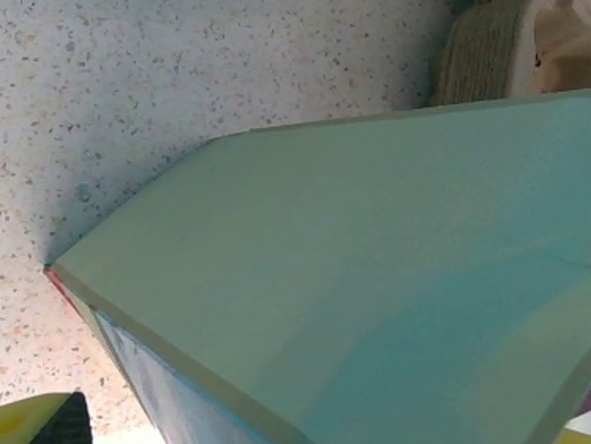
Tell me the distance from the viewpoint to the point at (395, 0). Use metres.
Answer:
0.384 metres
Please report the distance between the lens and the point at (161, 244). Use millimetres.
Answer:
204 millimetres
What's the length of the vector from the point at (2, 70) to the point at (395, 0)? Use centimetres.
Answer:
23.8 centimetres
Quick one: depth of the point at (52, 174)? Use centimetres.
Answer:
28.6 centimetres
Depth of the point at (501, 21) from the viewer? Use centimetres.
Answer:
32.2 centimetres
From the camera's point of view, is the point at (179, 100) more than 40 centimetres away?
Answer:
No
